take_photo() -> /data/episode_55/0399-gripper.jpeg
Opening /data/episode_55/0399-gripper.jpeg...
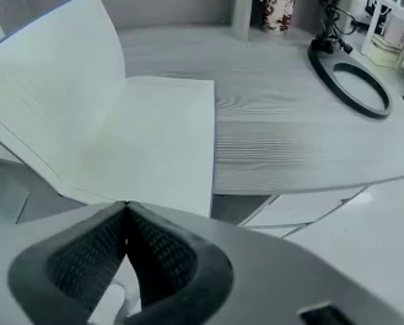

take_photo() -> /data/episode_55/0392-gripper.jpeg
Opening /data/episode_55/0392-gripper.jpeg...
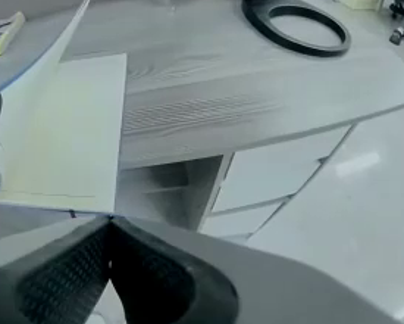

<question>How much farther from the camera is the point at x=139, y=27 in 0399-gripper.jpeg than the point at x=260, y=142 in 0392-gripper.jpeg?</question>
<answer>19.5 centimetres.</answer>
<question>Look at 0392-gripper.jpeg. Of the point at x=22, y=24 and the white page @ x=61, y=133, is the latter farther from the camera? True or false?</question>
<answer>False.</answer>
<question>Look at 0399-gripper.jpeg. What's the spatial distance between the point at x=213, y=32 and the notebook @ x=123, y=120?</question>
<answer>Approx. 33.0 centimetres.</answer>
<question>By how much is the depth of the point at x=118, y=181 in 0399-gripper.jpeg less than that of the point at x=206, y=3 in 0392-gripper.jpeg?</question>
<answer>18.4 centimetres.</answer>
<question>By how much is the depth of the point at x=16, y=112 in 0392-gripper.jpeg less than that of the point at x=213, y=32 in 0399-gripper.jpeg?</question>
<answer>28.9 centimetres.</answer>
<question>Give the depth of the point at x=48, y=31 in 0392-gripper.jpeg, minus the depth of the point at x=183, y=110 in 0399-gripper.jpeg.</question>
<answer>7.3 centimetres.</answer>
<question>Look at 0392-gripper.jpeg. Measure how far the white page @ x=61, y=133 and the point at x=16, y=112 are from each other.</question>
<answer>Approx. 9.3 centimetres.</answer>
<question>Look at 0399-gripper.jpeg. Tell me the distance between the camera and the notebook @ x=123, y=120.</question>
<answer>Approx. 21.6 centimetres.</answer>
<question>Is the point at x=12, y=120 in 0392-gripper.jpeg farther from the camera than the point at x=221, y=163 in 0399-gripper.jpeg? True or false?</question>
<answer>False.</answer>
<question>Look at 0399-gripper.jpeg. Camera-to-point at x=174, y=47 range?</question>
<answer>Approx. 33.5 centimetres.</answer>
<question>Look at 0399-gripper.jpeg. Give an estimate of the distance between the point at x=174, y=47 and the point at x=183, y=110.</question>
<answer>Approx. 19.8 centimetres.</answer>
